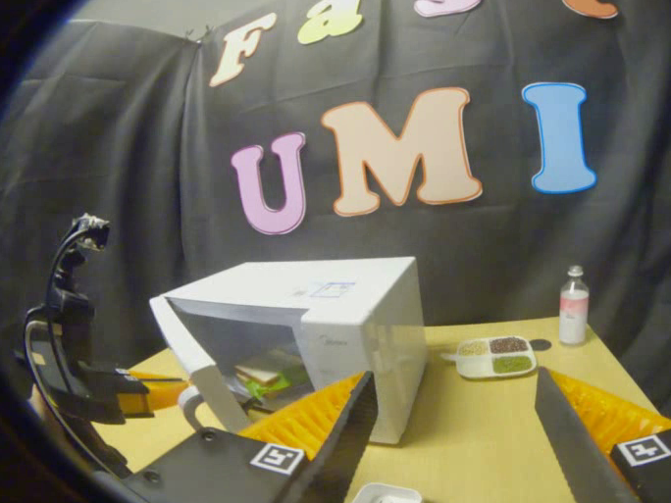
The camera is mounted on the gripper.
Question: Which is farther out, the surface at x=244, y=371 or the surface at x=363, y=160?
1) the surface at x=363, y=160
2) the surface at x=244, y=371
Answer: 1

Question: The surface at x=507, y=340 vs the surface at x=339, y=70: is the first one farther from the camera?
1) No
2) Yes
Answer: 1

Question: Next, the distance between the surface at x=244, y=371 and the surface at x=589, y=45.
1) 51 cm
2) 109 cm
Answer: 2

Question: Next, the distance between the surface at x=526, y=116 and the surface at x=507, y=340.
1) 57 cm
2) 106 cm
Answer: 1

Question: Quick one: depth of the surface at x=643, y=368?
1) 25 cm
2) 50 cm
Answer: 2

Question: How far away does the surface at x=589, y=45 sit from the point where this was shot?
1) 18 cm
2) 86 cm
3) 8 cm
4) 40 cm
Answer: 4

